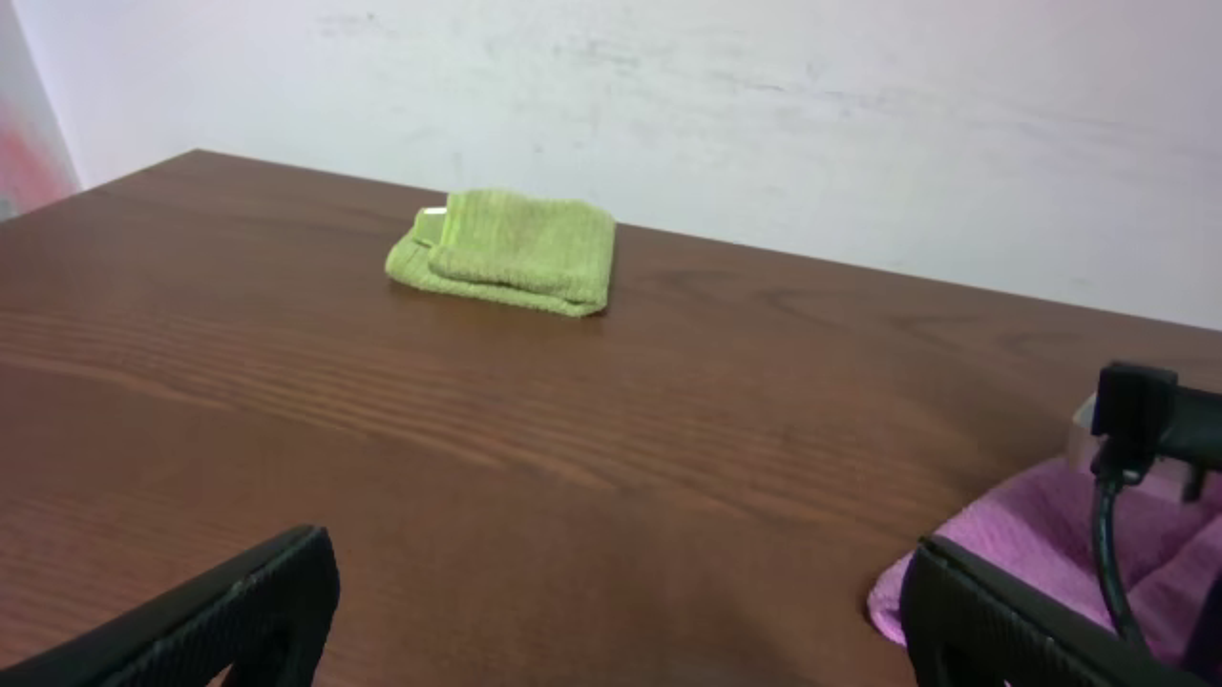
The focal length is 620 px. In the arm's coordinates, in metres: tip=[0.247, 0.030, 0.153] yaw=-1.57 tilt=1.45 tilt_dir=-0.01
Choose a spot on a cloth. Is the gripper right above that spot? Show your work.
Cloth: at (516, 249)
Going straight down, the gripper lands: below the picture
Offset right in the picture ≈ -0.063 m
Offset up in the picture ≈ 0.382 m
Picture right, in the arm's axes = (cos(yaw), sin(yaw)) = (cos(-1.57), sin(-1.57)) = (0.001, -1.000)
Picture up, in the arm's axes = (-sin(yaw), cos(yaw)) = (1.000, 0.001)
Move = offset right × picture right + offset up × picture up = -0.063 × (0.001, -1.000) + 0.382 × (1.000, 0.001) = (0.382, 0.063) m
Target = tip + move = (0.247, 0.030) + (0.382, 0.063) = (0.629, 0.093) m
Length of the move = √(0.382² + 0.063²) = 0.387 m
Lined up (within 0.02 m)? 0.387 ≥ 0.02, so no
